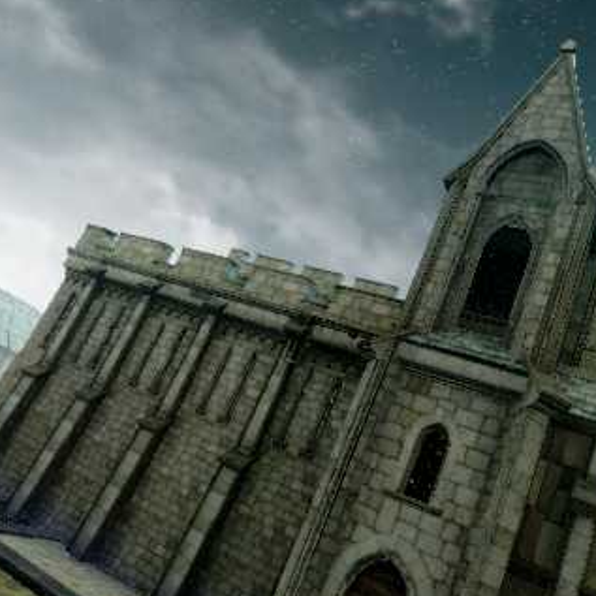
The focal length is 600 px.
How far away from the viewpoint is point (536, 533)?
13.7 meters

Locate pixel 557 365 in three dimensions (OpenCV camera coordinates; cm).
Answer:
(706, 184, 1613)

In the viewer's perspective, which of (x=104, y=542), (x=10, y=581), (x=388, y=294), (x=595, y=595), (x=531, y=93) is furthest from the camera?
(x=388, y=294)

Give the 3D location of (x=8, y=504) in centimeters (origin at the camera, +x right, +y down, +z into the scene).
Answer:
(-949, 680, 2022)

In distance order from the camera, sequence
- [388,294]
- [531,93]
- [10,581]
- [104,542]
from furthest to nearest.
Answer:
[388,294], [104,542], [531,93], [10,581]

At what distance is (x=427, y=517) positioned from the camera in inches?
547

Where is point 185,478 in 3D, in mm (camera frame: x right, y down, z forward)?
(-3510, 5670, 19126)

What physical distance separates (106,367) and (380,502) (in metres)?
12.1

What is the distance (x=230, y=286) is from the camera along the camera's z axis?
2172 centimetres

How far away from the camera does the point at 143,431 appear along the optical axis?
19932 millimetres

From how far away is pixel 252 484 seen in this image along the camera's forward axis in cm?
1820

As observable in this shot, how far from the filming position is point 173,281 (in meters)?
22.8

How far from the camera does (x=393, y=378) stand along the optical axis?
15514 mm

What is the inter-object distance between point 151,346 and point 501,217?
1299 centimetres

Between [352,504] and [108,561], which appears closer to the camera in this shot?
[352,504]

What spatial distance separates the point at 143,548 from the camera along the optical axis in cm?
1843

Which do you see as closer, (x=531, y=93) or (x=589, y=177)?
(x=589, y=177)

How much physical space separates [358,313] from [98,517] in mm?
10211

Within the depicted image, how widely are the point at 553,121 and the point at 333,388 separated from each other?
10.3m

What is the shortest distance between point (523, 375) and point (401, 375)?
9.98 ft

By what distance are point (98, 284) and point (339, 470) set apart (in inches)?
553

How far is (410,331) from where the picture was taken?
15.8m

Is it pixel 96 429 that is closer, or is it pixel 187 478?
pixel 187 478
